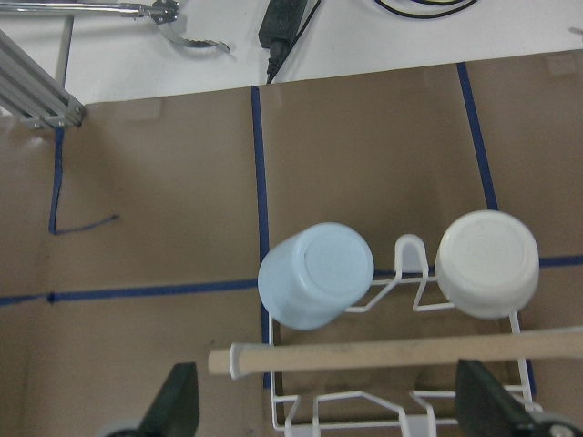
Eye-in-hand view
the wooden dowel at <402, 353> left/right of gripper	right
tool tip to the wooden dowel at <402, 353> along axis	76 mm
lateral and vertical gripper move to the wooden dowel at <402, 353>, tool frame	49 mm right, 27 mm down
